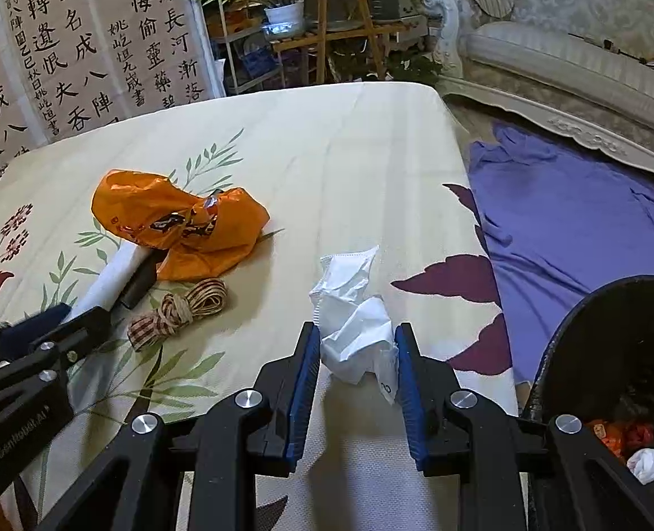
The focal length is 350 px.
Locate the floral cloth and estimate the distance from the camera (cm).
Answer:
[300, 166], 23.2 cm

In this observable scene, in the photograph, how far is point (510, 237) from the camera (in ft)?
3.102

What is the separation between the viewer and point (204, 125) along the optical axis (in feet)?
1.024

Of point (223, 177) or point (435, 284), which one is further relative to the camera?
point (223, 177)

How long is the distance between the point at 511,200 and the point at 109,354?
3.914 feet

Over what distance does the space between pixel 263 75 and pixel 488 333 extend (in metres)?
1.603

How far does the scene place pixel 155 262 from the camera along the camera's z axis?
17.9 centimetres

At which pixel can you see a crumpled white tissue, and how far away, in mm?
[354,325], 116 mm

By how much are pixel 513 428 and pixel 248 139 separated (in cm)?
27.6

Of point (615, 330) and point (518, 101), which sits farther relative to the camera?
point (518, 101)

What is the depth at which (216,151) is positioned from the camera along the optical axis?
27.1 cm

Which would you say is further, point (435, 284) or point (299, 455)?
point (435, 284)

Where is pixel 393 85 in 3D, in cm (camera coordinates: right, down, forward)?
(6.5, -18.2, 31.4)

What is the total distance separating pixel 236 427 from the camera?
7.1cm

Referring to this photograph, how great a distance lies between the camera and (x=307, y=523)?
0.096m

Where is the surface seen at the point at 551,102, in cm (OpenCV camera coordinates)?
(94.2, -69.1, 112.8)

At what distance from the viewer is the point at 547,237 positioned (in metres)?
0.920

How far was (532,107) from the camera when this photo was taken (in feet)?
3.980
